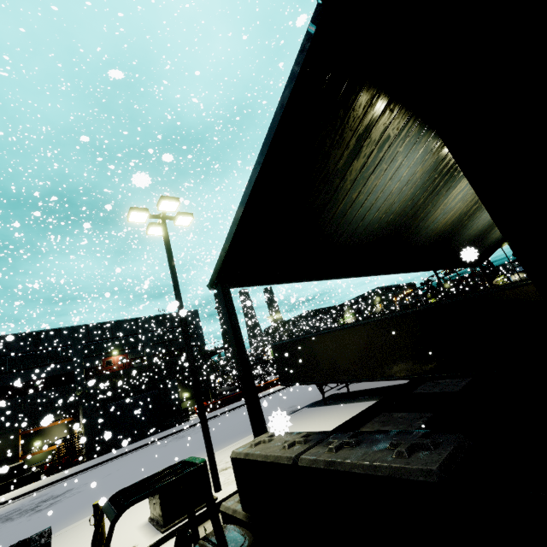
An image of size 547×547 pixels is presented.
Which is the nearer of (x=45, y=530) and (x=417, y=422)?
(x=45, y=530)

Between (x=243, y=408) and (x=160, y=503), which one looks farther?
(x=243, y=408)

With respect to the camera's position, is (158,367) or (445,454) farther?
(158,367)

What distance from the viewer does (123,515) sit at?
8.71 m

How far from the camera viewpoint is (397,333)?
1192 centimetres

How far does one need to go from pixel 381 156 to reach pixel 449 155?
323 centimetres

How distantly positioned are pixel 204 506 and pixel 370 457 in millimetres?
6757

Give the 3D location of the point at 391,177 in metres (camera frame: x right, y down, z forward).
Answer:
(3.38, -2.75, 7.81)

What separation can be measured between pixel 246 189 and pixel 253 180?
10.1 inches

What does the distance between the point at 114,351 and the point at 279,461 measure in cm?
3942

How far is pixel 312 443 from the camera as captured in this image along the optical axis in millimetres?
4078

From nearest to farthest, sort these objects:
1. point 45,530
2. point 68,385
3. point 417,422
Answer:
point 45,530
point 417,422
point 68,385

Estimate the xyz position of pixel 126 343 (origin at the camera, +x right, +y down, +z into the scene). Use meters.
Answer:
(-20.18, 9.59, 37.66)

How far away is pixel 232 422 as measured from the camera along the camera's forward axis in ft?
71.6

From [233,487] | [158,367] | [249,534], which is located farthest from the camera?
[158,367]

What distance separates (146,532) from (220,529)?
228 inches

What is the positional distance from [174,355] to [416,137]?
135 feet

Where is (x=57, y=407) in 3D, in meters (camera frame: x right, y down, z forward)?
(-24.39, 15.12, 30.91)

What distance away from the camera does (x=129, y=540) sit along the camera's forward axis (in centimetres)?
690

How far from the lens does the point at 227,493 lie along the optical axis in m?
7.81

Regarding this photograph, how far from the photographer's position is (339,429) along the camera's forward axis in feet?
35.4

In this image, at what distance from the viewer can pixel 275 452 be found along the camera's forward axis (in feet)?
13.8

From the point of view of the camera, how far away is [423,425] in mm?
9562
